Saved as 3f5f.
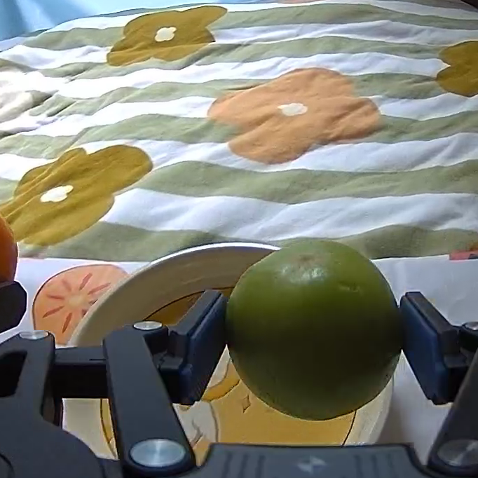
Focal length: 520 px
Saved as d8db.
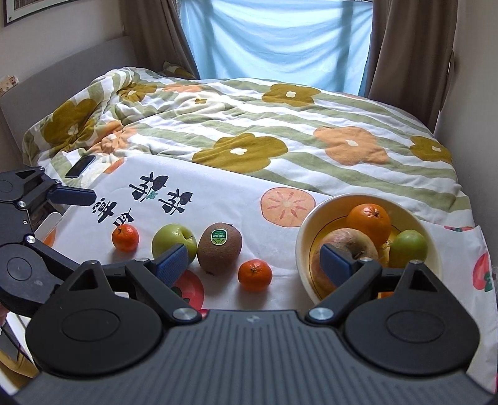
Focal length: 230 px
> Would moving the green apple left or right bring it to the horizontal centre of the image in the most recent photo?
Right.
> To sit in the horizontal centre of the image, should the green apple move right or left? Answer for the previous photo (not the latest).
Left.
